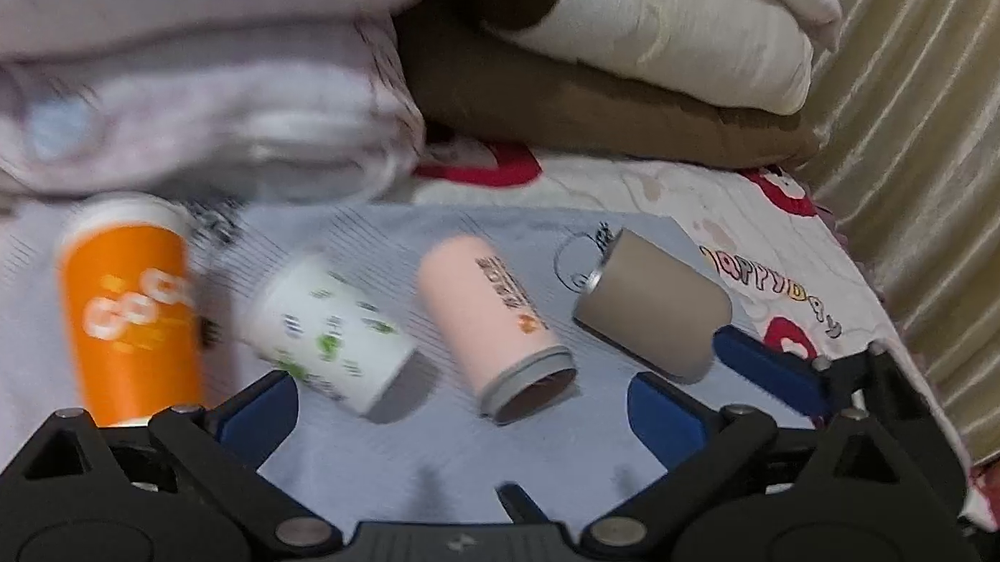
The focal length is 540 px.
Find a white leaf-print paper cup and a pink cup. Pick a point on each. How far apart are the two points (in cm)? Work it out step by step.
White leaf-print paper cup: pixel (309, 321), depth ≈ 25.7 cm
Pink cup: pixel (512, 360), depth ≈ 28.0 cm
Difference across the image ≈ 10.6 cm
Depth difference = 28.0 - 25.7 = 2.3 cm
Straight-line distance = √(difference across the image² + depth difference²) = √(10.6² + 2.3²) = 10.8 cm
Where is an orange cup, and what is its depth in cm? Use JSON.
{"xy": [125, 289], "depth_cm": 22.1}
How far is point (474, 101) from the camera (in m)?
0.49
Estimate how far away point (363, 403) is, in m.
0.26
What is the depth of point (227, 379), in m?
0.28
